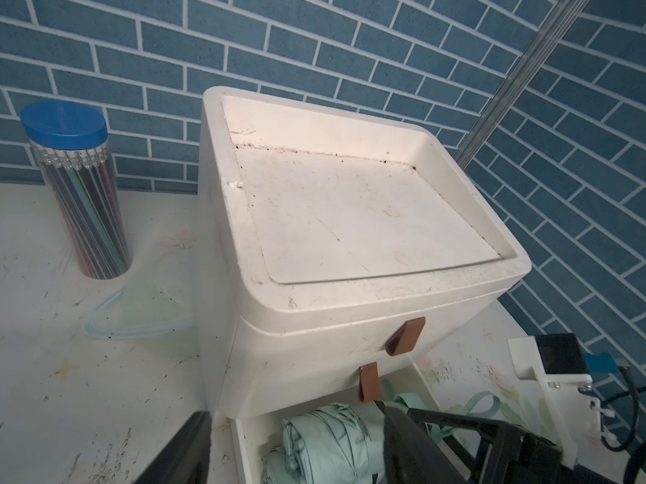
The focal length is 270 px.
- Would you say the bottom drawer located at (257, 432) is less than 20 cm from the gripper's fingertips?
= No.
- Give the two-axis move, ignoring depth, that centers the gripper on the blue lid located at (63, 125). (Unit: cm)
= left: 22.5 / up: 7.8
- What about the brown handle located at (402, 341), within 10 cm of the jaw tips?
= No.
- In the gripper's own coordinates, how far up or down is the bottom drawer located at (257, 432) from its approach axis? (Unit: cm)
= down: 22.3
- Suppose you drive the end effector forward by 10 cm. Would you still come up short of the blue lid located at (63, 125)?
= Yes.
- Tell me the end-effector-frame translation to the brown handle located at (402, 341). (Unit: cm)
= right: 8.5 / down: 6.4 / forward: 10.2
